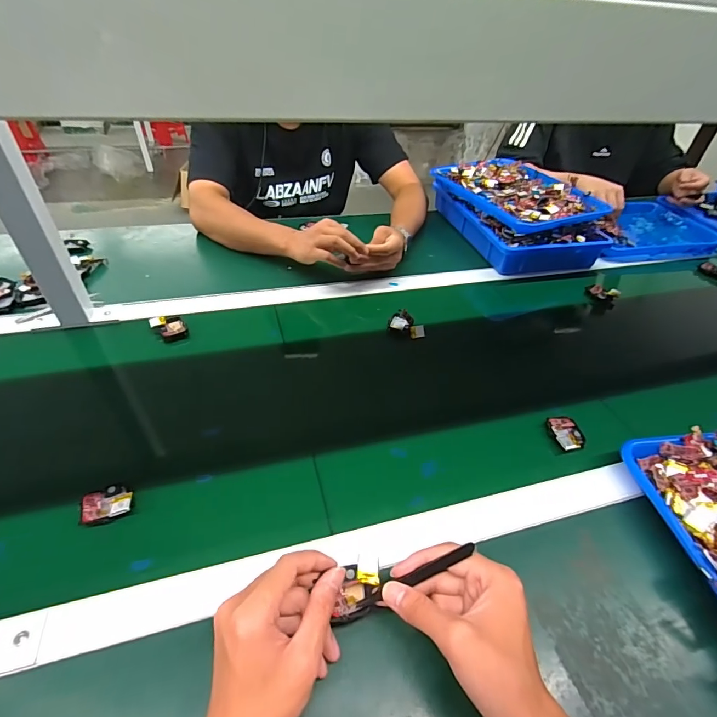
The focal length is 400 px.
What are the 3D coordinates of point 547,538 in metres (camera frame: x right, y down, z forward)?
(0.188, 0.179, 0.394)

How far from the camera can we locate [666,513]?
1.330 feet

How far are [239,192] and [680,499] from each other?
94.0 centimetres

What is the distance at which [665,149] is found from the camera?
3.821 feet

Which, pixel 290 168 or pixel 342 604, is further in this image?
pixel 290 168

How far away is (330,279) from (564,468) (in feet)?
1.701

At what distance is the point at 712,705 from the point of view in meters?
0.321

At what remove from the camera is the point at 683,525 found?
0.397m

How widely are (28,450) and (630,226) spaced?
1.375m

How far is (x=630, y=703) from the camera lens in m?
0.314

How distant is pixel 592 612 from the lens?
1.180 ft

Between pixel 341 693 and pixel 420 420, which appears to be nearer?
pixel 341 693

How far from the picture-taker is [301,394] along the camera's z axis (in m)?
1.107

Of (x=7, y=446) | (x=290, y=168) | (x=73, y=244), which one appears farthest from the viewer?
(x=290, y=168)

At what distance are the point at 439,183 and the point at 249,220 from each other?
45.1 centimetres

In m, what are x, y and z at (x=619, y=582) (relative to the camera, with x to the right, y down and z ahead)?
(0.249, 0.214, 0.379)

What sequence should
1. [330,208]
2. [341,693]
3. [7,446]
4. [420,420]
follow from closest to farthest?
[341,693]
[7,446]
[330,208]
[420,420]

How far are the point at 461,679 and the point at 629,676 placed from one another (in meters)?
0.175

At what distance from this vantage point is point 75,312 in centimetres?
58.2

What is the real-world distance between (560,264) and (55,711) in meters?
0.909

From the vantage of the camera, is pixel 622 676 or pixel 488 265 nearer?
pixel 622 676

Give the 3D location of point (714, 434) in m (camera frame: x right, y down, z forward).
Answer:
(0.417, 0.090, 0.464)

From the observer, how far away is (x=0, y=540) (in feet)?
1.369
